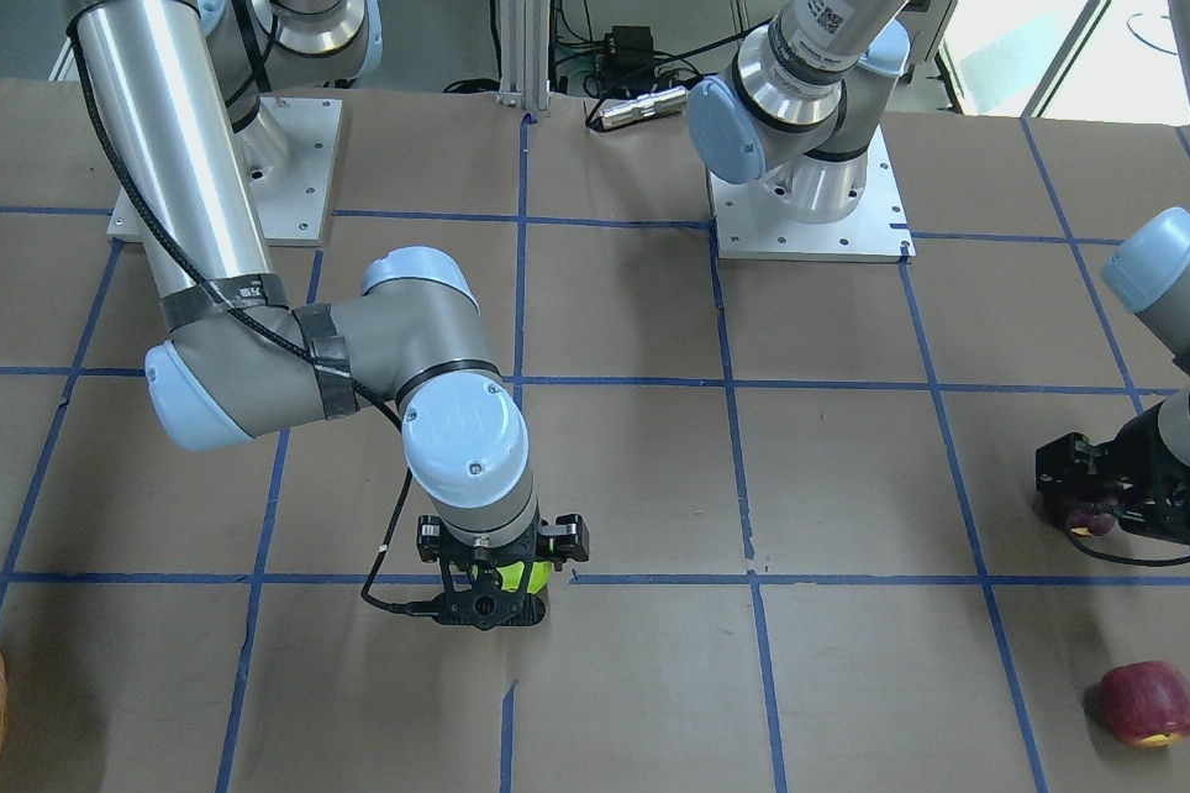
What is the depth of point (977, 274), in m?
1.09
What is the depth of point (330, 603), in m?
0.83
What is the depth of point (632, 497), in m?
0.90
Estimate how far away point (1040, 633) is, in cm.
85.3
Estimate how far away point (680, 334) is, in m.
1.01
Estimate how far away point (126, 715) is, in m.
0.77
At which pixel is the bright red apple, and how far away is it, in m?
(1149, 704), 0.755 m
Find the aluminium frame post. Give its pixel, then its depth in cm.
(525, 26), 108.6 cm
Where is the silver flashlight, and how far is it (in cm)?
(642, 106), 118.2 cm
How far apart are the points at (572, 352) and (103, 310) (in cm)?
54.4
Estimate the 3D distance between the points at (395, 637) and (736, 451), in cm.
40.7
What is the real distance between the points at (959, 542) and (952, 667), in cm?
13.8
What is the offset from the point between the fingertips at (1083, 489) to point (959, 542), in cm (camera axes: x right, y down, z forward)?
-12.1, 5.6, 1.5
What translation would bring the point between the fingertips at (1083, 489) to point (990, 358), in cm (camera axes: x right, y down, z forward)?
-3.1, -14.9, 13.6
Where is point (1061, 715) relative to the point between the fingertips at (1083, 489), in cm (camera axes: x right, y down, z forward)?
-6.3, 21.0, -7.2
